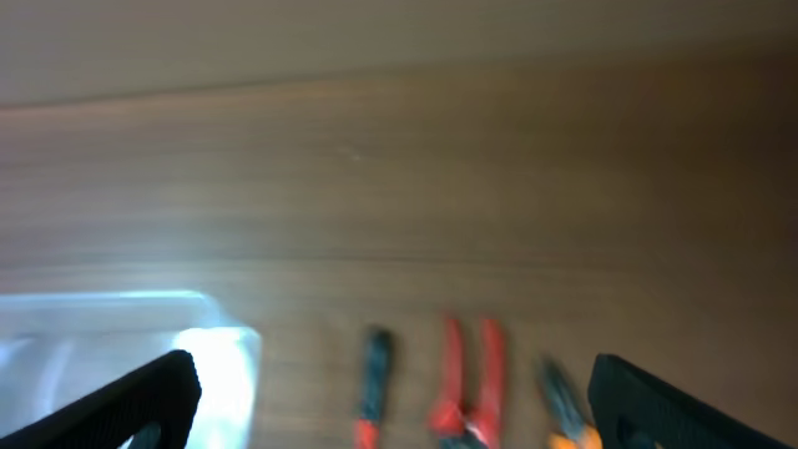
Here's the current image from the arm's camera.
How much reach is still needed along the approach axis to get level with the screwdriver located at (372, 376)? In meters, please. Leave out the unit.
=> 0.190
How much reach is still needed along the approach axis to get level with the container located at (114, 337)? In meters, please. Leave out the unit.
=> 0.239
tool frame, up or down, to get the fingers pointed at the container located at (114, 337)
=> down
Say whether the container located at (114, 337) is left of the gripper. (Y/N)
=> Y
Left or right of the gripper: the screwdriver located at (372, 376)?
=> left
